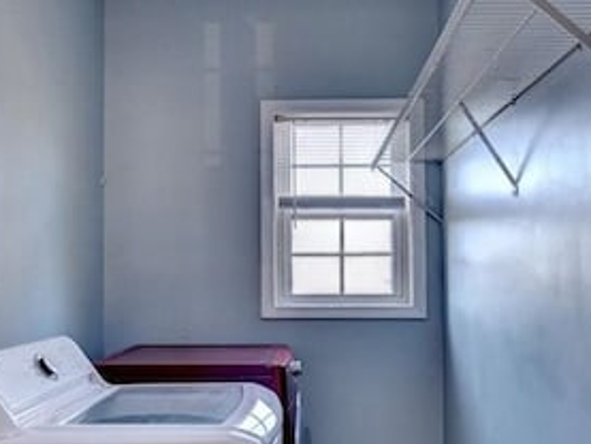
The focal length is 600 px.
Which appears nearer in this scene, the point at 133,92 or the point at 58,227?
the point at 58,227

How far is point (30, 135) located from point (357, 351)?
1565 millimetres

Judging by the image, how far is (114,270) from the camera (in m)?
2.71

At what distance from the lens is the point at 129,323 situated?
2.68 meters

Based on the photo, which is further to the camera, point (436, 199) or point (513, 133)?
point (436, 199)

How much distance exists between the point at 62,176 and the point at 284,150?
0.96 metres

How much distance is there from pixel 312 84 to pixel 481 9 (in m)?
1.34

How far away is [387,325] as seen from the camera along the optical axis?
2.66 metres

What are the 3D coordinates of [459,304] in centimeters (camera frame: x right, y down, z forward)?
(66, 33, 235)

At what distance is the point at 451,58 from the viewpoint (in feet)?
6.55

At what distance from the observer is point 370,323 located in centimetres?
266

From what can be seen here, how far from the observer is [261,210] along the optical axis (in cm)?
272

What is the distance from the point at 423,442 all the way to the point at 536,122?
1.61 m

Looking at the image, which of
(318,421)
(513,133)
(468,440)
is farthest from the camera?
(318,421)

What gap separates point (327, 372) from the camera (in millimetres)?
2638

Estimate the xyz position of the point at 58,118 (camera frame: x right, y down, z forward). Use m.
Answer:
(-0.88, -0.37, 2.30)

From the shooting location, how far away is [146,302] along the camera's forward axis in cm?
270

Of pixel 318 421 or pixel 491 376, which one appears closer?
pixel 491 376

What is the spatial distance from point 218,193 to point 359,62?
0.87 m

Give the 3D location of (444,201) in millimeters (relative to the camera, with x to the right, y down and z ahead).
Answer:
(658, -81, 2629)

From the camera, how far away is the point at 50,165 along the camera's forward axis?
2.21m

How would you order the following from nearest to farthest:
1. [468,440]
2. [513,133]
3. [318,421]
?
[513,133] < [468,440] < [318,421]

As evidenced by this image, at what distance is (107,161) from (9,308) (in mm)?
1061
